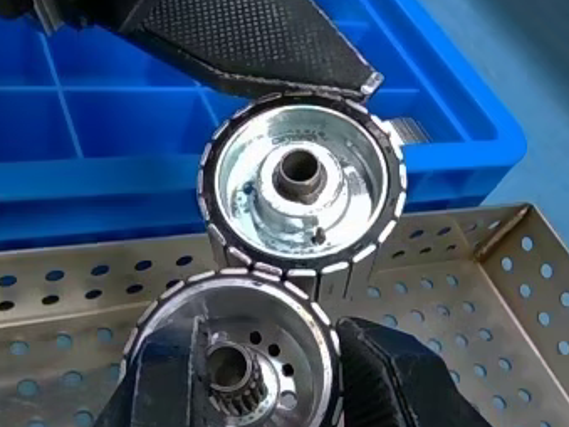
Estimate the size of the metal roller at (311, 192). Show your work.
Actual size ≈ 3.5 cm
Endpoints: (203, 153), (394, 223)
Apparent size = √((394 − 203)² + (223 − 153)²) = 203 px
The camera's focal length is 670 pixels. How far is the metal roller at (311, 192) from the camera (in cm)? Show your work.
Depth = focal length × actual size ÷ apparent size = 670 × 3.5 ÷ 203 = 11.6 cm
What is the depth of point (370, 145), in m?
0.11
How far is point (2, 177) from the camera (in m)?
0.18
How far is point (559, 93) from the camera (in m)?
0.41
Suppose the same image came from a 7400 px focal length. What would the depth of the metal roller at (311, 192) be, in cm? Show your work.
Depth = focal length × actual size ÷ apparent size = 7400 × 3.5 ÷ 203 = 127.6 cm
